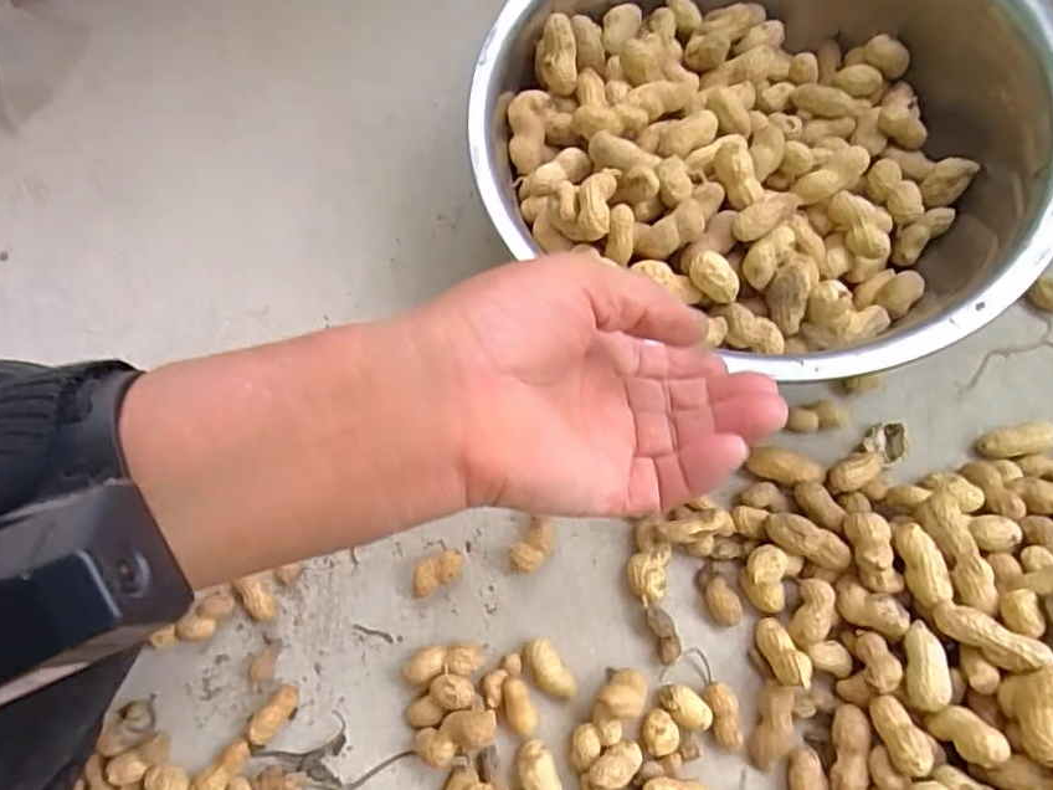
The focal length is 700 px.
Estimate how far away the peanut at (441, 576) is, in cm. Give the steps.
Edges: (412, 585), (463, 556)
True size: about 2.8 cm
Apparent size = sqrt((463 - 412)^2 + (585 - 556)^2) = 59 px
Depth = focal length * true size / apparent size = 700 * 2.8 / 59 = 33.2 cm
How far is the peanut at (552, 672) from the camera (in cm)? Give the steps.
Edges: (529, 640), (566, 700)
True size: about 3.2 cm
Apparent size = sqrt((566 - 529)^2 + (700 - 640)^2) = 70 px
Depth = focal length * true size / apparent size = 700 * 3.2 / 70 = 32.0 cm
